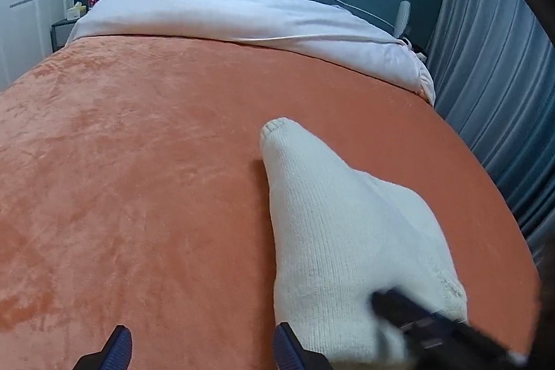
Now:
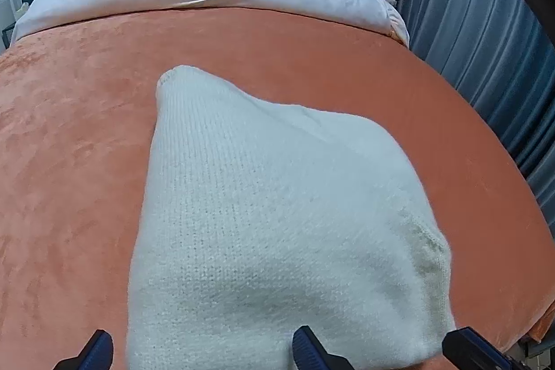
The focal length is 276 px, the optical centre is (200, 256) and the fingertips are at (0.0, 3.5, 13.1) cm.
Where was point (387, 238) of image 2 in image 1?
[425, 285]
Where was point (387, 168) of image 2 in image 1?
[426, 235]
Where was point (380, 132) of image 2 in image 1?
[420, 201]
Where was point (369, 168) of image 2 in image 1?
[416, 230]
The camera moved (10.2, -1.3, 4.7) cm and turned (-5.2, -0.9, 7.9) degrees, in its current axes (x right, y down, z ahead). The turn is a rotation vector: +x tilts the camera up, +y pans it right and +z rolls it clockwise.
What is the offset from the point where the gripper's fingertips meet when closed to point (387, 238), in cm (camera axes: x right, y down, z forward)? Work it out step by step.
Same point in image 1: (425, 285)
Lens distortion: too large to triangulate
Depth by eye ≈ 14.5 cm
Right of the camera ≈ 11.8 cm
Down from the camera ≈ -1.2 cm
Offset = (right, down, depth) - fingertips = (11.8, -1.2, 14.5) - (0.0, 3.5, 13.1) = (11.8, -4.7, 1.4) cm
Between the fingers? no
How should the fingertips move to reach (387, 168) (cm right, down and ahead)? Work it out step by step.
Same point in image 1: (426, 235)
Lens distortion: too large to triangulate
Depth by eye ≈ 17.3 cm
Right of the camera ≈ 14.8 cm
Down from the camera ≈ -6.9 cm
Offset = (right, down, depth) - fingertips = (14.8, -6.9, 17.3) - (0.0, 3.5, 13.1) = (14.8, -10.4, 4.2) cm
Between the fingers? no
